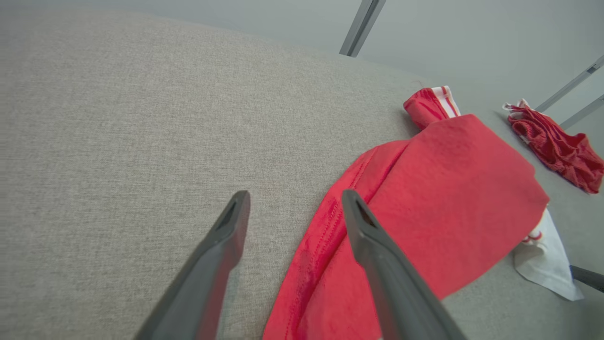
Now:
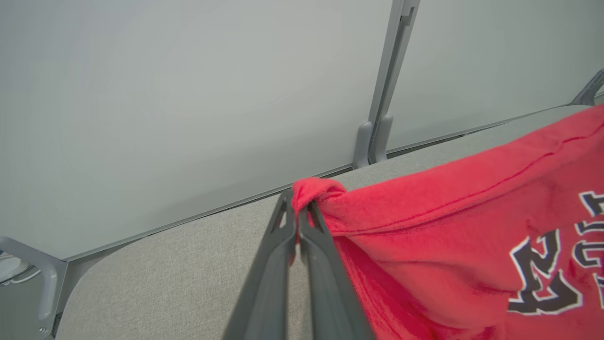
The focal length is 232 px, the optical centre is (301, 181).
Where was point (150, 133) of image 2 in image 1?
out of view
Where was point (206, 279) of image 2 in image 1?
[182, 30]
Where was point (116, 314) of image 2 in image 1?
[88, 17]
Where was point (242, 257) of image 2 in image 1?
[220, 34]
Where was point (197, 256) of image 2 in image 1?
[179, 20]
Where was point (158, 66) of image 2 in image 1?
out of view
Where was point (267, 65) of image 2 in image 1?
out of view
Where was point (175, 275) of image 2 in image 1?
[154, 20]
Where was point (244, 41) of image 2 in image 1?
out of view
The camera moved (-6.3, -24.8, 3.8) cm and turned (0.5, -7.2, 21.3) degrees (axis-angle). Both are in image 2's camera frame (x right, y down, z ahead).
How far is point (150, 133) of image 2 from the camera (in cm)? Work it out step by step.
Same point in image 1: out of view, so can't triangulate
Depth by eye ≈ 32.8 cm
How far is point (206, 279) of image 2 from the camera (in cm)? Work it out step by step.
Same point in image 1: (182, 30)
Lens distortion: small
With the camera's turn undone = (182, 30) rotated by (-0.5, 7.2, -21.3) degrees = (175, 87)
Disparity in y = 87 − 279 = -192 px
Pixels from centre = 87 − 181 = -94 px
Depth = (focal length × move down − pixels from centre × move ahead) / disparity = (232 × (-24.8) − (-94) × 3.8) / (-192) = (-5753.6 − (-357.2)) / (-192) = -5396.4 / (-192) = 28.1 cm
